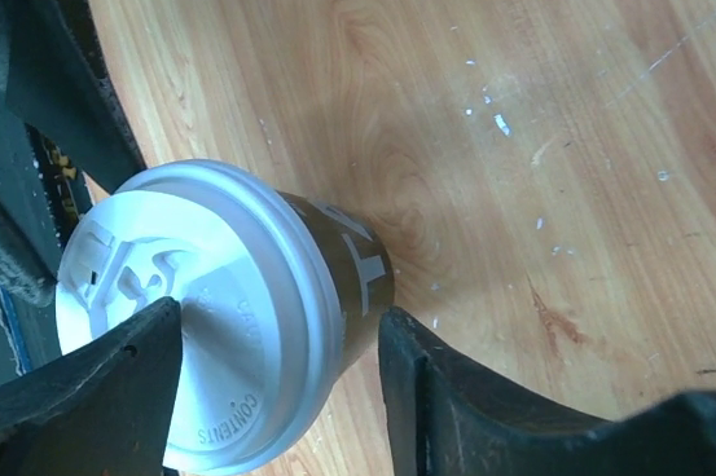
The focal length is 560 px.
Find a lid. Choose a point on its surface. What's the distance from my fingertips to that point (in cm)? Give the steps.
Where the fingertips would meet: pixel (279, 313), depth ~ 14.9 cm
Lid: pixel (194, 239), depth ~ 13.8 cm
Forward = object depth - fingertip depth = 13.8 - 14.9 = -1.1 cm
Right of the fingertips ~ -2.0 cm
Down from the fingertips ~ -2.0 cm
Distance = sqrt(forward**2 + right**2 + down**2) = sqrt((-1.1)**2 + (-2.0)**2 + (-2.0)**2) = 3.0 cm
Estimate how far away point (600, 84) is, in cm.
18.6
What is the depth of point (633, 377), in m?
0.188
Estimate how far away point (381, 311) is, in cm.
20.2
